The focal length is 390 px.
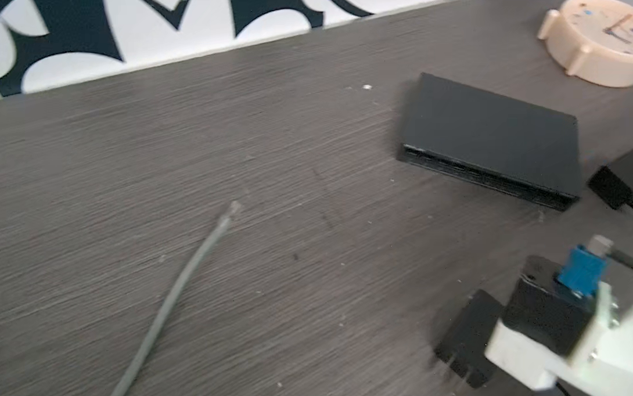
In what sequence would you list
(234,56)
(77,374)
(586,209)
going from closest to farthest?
(77,374), (586,209), (234,56)

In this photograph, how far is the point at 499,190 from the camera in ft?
1.142

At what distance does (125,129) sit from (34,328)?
0.581 ft

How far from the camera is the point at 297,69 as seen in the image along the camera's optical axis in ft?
1.440

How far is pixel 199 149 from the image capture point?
0.362 metres

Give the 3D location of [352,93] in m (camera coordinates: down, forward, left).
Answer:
(-0.102, 0.420, -0.040)

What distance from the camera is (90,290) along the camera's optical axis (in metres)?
0.278

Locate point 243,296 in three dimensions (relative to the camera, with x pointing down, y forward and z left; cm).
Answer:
(6.7, 28.0, 5.1)

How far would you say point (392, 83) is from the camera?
435mm

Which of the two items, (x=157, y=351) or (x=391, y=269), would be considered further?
(x=391, y=269)

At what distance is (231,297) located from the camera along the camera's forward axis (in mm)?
279

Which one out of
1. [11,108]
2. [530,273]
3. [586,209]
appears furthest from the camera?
[11,108]

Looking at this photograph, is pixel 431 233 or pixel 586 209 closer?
pixel 431 233

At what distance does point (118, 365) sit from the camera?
0.249 m

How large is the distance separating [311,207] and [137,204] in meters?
0.141

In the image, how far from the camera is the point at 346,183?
0.347 m

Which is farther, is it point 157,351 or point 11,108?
point 11,108

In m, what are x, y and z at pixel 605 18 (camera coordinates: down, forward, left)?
(-0.209, 0.486, -0.364)

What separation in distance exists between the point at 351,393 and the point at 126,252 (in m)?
0.190

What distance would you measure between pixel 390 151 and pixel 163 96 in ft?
0.752

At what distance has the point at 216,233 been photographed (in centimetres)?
29.6

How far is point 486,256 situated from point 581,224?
102 millimetres

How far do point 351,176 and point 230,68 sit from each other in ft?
0.606
